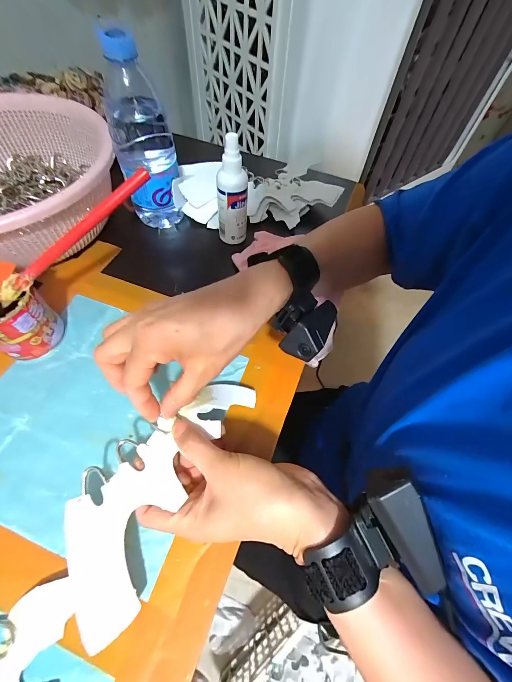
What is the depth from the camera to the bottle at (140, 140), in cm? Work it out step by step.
Edges: (104, 28), (171, 227)
Physical span across the line of sight ~ 26.4 cm
Span in the image = sqrt((171 - 104)**2 + (227 - 28)**2) = 210 px
Focal length ~ 290 px
Depth = focal length * physical span / span in the image = 290 * 26.4 / 210 = 36.5 cm
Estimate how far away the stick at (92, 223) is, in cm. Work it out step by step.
Edges: (26, 278), (148, 171)
Physical span across the line of sight ~ 14.8 cm
Span in the image = sqrt((148 - 26)**2 + (278 - 171)**2) = 162 px
Depth = focal length * physical span / span in the image = 290 * 14.8 / 162 = 26.5 cm
